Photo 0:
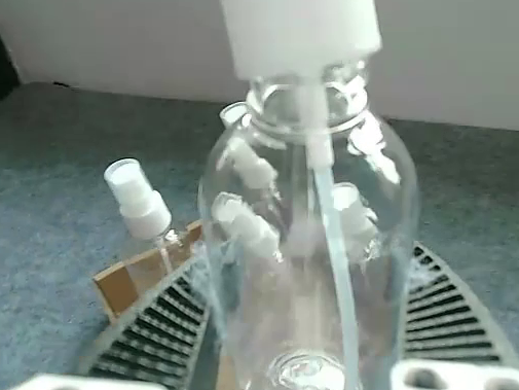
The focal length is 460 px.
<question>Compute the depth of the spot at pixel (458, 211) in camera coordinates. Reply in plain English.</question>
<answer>38 centimetres, roughly.</answer>
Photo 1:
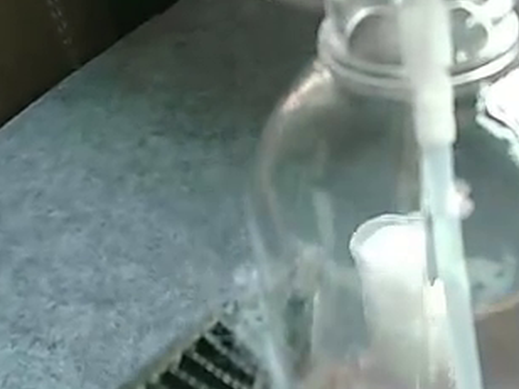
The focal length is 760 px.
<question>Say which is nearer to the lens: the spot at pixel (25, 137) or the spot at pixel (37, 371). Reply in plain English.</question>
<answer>The spot at pixel (37, 371), by the look of it.</answer>
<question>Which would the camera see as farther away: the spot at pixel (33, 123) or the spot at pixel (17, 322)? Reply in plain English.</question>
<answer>The spot at pixel (33, 123), by depth.</answer>
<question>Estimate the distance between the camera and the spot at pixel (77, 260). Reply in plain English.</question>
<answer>Approximately 41 centimetres.</answer>
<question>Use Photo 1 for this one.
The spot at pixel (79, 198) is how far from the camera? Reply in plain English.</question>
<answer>Approximately 45 centimetres.</answer>
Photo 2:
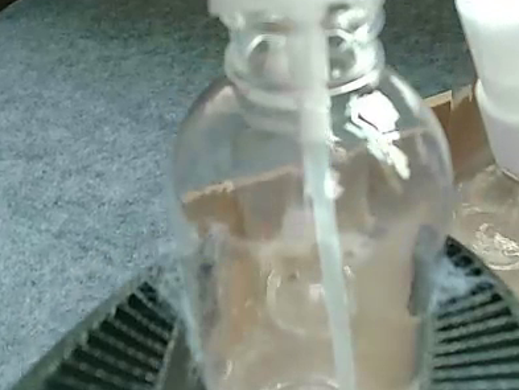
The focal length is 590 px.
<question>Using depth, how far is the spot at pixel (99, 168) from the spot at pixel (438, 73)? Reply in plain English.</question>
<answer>Roughly 20 centimetres.</answer>
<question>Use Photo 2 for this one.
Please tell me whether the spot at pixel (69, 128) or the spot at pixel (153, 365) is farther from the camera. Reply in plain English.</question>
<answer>Probably the spot at pixel (69, 128).</answer>
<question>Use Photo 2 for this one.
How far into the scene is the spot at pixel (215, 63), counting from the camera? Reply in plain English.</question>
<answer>Looks like 38 centimetres.</answer>
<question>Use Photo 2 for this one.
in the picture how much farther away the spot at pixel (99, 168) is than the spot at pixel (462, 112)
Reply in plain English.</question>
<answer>Approximately 7 centimetres.</answer>
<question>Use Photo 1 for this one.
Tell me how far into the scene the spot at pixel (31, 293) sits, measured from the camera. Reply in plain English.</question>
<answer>Looks like 40 centimetres.</answer>
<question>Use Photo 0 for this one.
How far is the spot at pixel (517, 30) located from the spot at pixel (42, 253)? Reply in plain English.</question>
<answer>That's roughly 46 centimetres.</answer>
